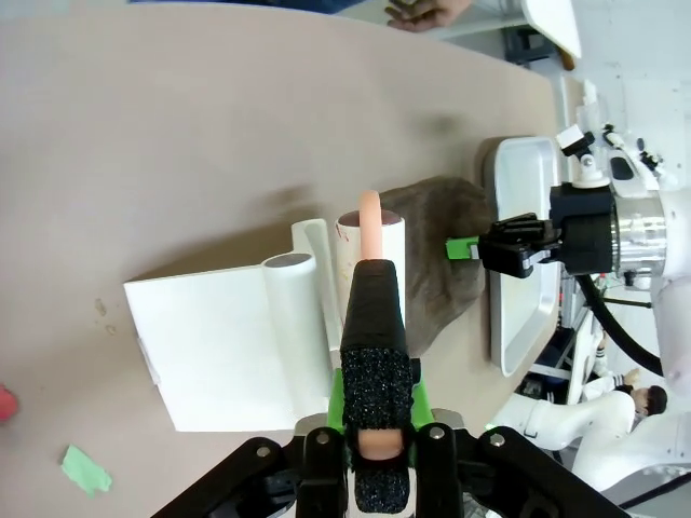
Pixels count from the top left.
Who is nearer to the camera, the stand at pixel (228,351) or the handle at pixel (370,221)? The handle.
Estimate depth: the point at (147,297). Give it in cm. About 19.7 centimeters.
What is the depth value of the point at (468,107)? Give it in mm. About 447 millimeters.
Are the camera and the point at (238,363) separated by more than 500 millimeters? No.
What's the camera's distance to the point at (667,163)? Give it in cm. About 238.0 centimeters.
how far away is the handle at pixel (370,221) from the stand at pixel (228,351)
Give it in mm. About 104 millimeters.
